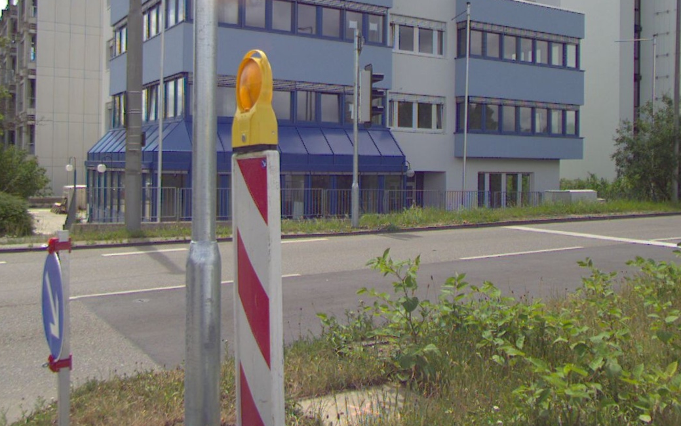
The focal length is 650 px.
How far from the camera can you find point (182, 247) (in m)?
10.8

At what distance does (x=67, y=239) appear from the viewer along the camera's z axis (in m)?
11.5

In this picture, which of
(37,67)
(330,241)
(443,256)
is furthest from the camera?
(37,67)

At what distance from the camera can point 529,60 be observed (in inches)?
1387

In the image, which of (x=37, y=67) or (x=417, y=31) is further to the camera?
(x=37, y=67)

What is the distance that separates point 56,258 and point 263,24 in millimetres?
18949

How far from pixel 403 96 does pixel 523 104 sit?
8.11 meters

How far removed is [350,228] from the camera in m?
14.0

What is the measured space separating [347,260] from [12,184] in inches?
497

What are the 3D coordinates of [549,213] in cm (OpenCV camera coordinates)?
(528, -1, 1709)

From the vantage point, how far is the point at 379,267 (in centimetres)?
884

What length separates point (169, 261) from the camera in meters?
9.28

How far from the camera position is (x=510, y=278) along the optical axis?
27.2 feet

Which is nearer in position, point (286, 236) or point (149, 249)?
point (149, 249)

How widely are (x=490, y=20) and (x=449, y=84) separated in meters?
3.98

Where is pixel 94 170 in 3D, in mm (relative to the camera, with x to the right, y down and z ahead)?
(-12268, -2011, 31195)

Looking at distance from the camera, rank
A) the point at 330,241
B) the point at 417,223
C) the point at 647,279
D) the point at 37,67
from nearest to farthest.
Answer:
the point at 647,279 < the point at 330,241 < the point at 417,223 < the point at 37,67

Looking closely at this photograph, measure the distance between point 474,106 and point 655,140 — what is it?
17.6m

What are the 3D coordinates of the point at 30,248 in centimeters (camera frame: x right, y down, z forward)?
(-535, 60, 1077)

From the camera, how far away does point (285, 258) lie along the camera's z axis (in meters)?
9.79

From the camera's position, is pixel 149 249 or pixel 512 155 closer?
pixel 149 249

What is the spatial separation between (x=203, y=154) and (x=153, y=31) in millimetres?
26122

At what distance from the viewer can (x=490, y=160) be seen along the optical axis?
116 feet
